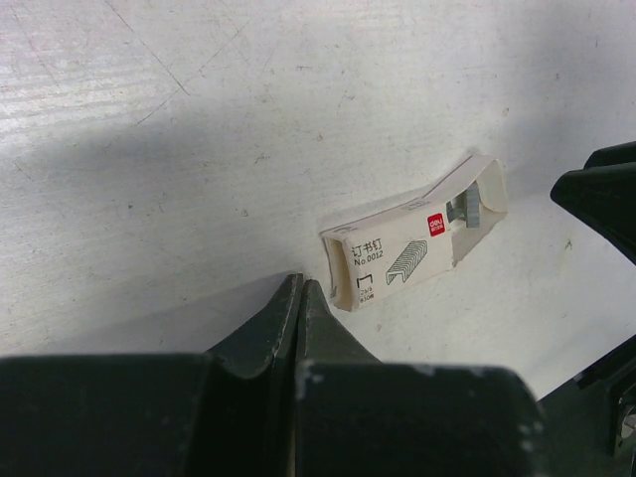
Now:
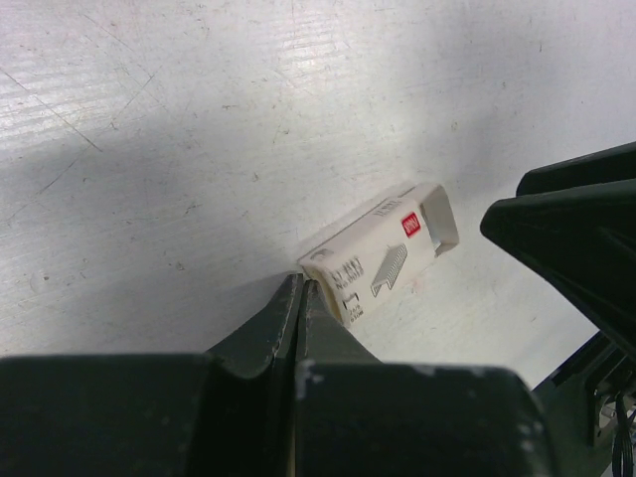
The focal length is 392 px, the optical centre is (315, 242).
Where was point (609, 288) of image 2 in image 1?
out of view
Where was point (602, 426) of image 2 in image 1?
[624, 437]
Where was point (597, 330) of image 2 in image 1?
[627, 338]
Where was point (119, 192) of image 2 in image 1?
[199, 135]
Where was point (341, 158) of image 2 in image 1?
[398, 129]
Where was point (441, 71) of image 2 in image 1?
[498, 56]
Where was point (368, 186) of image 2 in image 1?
[420, 159]
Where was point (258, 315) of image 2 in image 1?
on the gripper
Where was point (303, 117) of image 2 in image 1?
[367, 85]
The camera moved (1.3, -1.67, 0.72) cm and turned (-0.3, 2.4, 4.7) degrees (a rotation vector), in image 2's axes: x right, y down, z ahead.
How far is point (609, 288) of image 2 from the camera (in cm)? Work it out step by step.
Same point in image 1: out of view, so can't triangulate
Depth by eye ≈ 11.3 cm
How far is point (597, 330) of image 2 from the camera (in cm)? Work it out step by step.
Same point in image 1: (627, 338)
Lens distortion: small
With the camera's turn undone = (627, 338) rotated by (0.3, -2.4, -4.7) degrees = (607, 308)
Shift in y = 308 - 330 = -22 px
Pixels from centre = 308 - 242 = 66 px
Depth = (focal length * move down - pixels from centre * move ahead) / shift = (392 * (-1.67) - 66 * 0.72) / (-22) = (-654.64 - 47.52) / (-22) = -702.16 / (-22) = 31.9 cm
